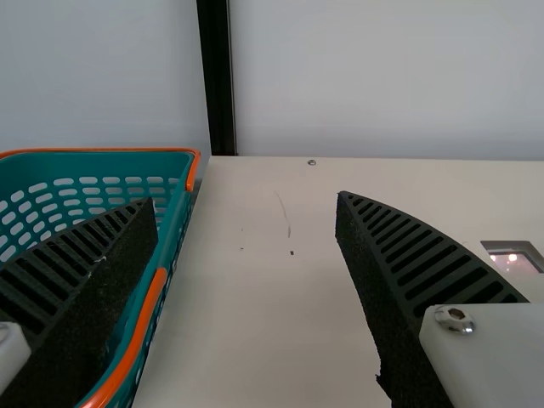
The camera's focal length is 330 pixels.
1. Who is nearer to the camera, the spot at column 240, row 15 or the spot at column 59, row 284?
spot at column 59, row 284
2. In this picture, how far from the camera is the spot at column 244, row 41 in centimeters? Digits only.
49.5
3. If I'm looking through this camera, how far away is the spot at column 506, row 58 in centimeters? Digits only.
51.1
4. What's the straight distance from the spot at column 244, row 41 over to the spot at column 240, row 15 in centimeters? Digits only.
3.4
